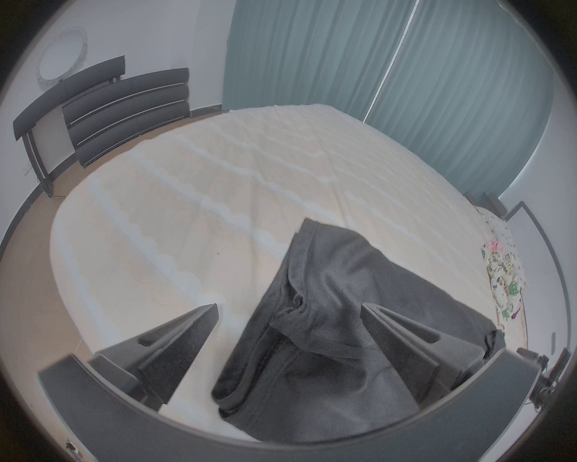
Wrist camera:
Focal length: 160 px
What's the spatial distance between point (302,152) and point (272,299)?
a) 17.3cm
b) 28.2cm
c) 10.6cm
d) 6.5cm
b) 28.2cm

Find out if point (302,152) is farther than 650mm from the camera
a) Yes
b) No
b) No

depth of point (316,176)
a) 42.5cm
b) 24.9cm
b) 24.9cm

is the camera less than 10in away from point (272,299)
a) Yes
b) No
a) Yes

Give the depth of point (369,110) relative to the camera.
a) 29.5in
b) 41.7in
b) 41.7in

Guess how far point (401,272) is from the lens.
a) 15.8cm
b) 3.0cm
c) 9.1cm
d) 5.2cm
a) 15.8cm

